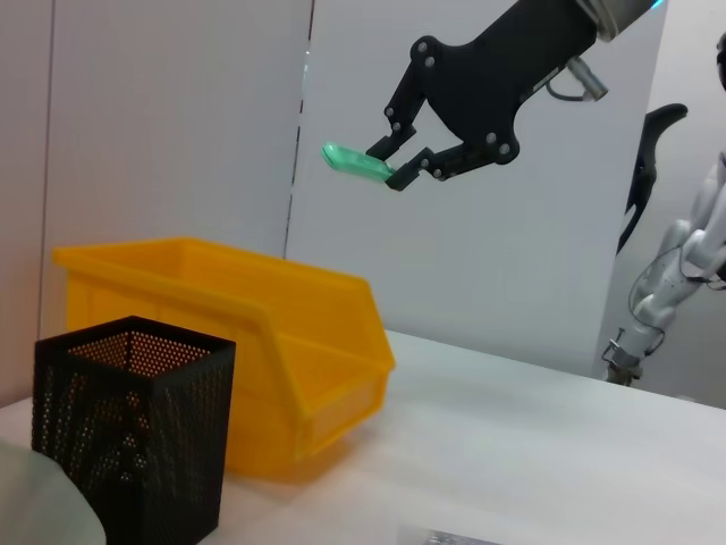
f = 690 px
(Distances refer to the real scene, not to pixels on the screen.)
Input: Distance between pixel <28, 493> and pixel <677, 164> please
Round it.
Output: Around 241 centimetres, point to point.
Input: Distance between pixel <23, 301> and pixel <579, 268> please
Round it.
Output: Around 58 centimetres, point to point.
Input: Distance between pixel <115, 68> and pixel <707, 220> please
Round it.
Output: Around 187 centimetres, point to point.
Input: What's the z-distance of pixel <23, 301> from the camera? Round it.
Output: 52 centimetres from the camera.
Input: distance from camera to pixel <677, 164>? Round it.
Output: The camera is 234 centimetres from pixel <677, 164>.
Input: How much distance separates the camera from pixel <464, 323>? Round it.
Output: Approximately 85 centimetres.
